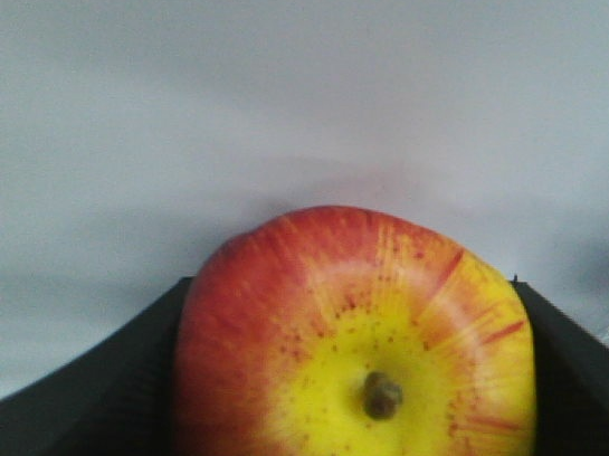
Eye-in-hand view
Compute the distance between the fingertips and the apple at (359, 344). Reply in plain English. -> 0.026 meters from the fingertips.
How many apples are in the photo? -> There is one apple.
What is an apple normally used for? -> Eating as food.
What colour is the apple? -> Red and yellow.
